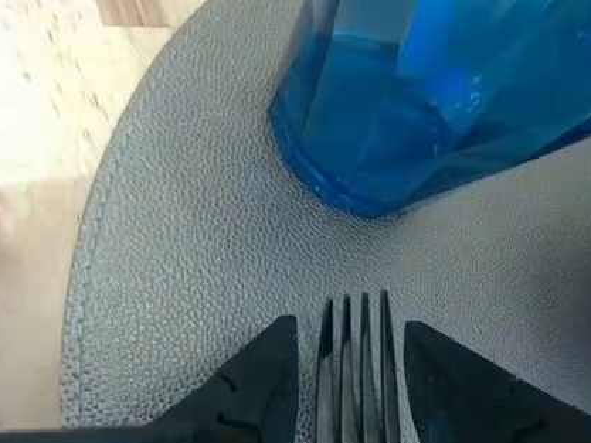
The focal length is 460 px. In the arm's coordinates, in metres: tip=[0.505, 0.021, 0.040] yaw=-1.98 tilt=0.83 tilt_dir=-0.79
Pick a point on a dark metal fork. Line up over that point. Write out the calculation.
Dark metal fork: at (369, 402)
Spot straight below the gripper: (328, 353)
Error right in the image ≈ 0.011 m
Error up in the image ≈ -0.013 m
Image right, in the arm's axes = (cos(yaw), sin(yaw)) = (cos(-1.98), sin(-1.98)) = (-0.398, -0.917)
Image up, in the arm's axes = (-sin(yaw), cos(yaw)) = (0.917, -0.398)
Move = error right · image right + error up · image up = 0.011 · (-0.398, -0.917) + (-0.013) · (0.917, -0.398) = (-0.016, -0.005) m
New position = tip + move = (0.505, 0.021) + (-0.016, -0.005) = (0.489, 0.016) m
Length of the move = √((-0.016)² + (-0.005)²) = 0.017 m
Lined up to begin with (within 0.02 m)? 0.017 < 0.02, so yes
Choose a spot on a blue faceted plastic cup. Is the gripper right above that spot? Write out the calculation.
Blue faceted plastic cup: at (481, 85)
Spot straight below the gripper: (328, 353)
Error right in the image ≈ 0.006 m
Error up in the image ≈ 0.041 m
Image right, in the arm's axes = (cos(yaw), sin(yaw)) = (cos(-1.98), sin(-1.98)) = (-0.398, -0.917)
Image up, in the arm's axes = (-sin(yaw), cos(yaw)) = (0.917, -0.398)
Move = error right · image right + error up · image up = 0.006 · (-0.398, -0.917) + 0.041 · (0.917, -0.398) = (0.035, -0.022) m
New position = tip + move = (0.505, 0.021) + (0.035, -0.022) = (0.540, -0.001) m
Length of the move = √(0.035² + (-0.022)²) = 0.041 m
Lined up (within 0.02 m)? 0.041 ≥ 0.02, so no
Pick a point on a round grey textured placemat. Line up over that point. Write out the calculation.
Round grey textured placemat: at (184, 296)
Spot straight below the gripper: (328, 353)
Error right in the image ≈ -0.040 m
Error up in the image ≈ 0.011 m
Image right, in the arm's axes = (cos(yaw), sin(yaw)) = (cos(-1.98), sin(-1.98)) = (-0.398, -0.917)
Image up, in the arm's axes = (-sin(yaw), cos(yaw)) = (0.917, -0.398)
Move = error right · image right + error up · image up = -0.040 · (-0.398, -0.917) + 0.011 · (0.917, -0.398) = (0.026, 0.032) m
New position = tip + move = (0.505, 0.021) + (0.026, 0.032) = (0.531, 0.053) m
Length of the move = √(0.026² + 0.032²) = 0.041 m
Lined up to begin with (within 0.02 m)? 0.041 ≥ 0.02, so no
